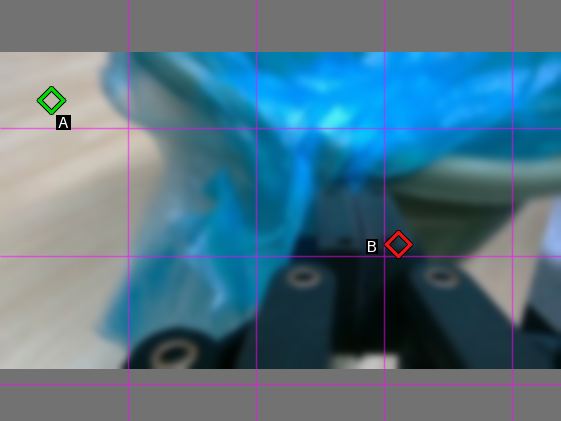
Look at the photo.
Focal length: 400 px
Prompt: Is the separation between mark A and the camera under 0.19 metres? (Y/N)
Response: N

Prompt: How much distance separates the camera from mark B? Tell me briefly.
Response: Looks like 0.080 metres.

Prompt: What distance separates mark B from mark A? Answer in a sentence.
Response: The distance is about 0.443 metres.

